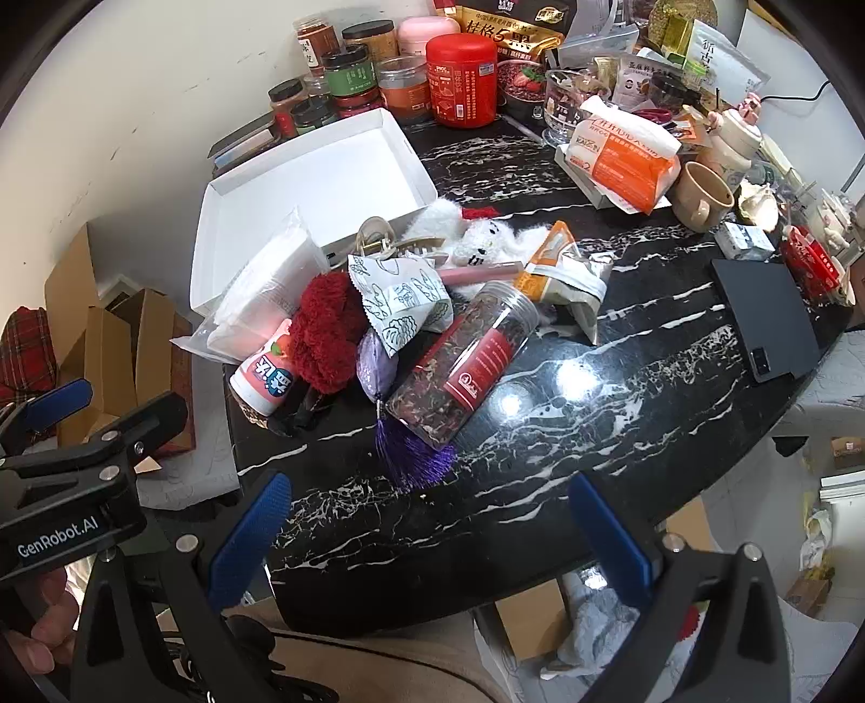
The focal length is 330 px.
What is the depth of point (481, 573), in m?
0.249
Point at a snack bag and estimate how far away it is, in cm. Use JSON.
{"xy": [626, 152], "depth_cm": 27.4}
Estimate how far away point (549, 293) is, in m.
0.269
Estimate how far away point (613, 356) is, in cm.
29.2
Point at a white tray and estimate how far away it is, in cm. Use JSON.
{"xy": [346, 172], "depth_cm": 39.8}
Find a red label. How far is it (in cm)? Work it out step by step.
Location: (485, 362)
Opposite edges: (457, 400), (503, 335)
Span in the image = sqrt((503 - 457)^2 + (400 - 335)^2) = 80 px
Real span: about 6.2 cm
Depth = focal length * real span / span in the image = 330 * 6.2 / 80 = 25.6 cm
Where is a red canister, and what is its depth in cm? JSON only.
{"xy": [452, 88], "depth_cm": 34.0}
